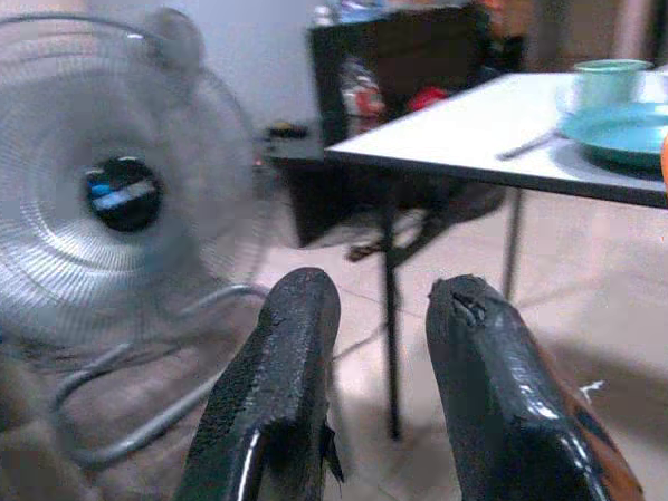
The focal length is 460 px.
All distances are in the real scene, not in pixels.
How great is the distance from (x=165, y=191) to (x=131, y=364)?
0.32m

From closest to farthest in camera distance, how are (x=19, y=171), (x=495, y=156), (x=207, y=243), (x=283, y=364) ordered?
(x=283, y=364), (x=19, y=171), (x=495, y=156), (x=207, y=243)

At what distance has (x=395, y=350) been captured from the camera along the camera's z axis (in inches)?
37.99

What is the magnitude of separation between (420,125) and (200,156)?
1.277 ft

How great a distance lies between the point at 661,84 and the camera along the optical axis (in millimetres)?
645

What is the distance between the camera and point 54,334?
0.59 metres

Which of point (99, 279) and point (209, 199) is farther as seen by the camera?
point (209, 199)

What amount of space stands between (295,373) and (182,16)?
677 mm

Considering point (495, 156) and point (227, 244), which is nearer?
point (495, 156)

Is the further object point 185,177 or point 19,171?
point 185,177

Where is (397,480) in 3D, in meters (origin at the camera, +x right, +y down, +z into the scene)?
(0.137, 0.502, 0.981)

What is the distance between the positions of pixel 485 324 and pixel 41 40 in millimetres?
619

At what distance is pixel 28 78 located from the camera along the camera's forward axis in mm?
516

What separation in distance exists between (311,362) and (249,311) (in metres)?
0.77

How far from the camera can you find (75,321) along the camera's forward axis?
596 millimetres

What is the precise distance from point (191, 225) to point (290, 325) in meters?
0.62

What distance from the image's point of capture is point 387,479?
0.99 metres

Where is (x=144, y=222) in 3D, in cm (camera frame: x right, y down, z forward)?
(-24.8, -3.6, 60.1)

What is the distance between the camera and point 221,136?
674 mm

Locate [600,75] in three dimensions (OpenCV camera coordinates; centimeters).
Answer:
(37.9, -24.9, 63.7)

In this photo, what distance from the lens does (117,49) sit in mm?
568

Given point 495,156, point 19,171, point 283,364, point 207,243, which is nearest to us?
point 283,364

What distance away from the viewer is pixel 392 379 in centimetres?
100.8
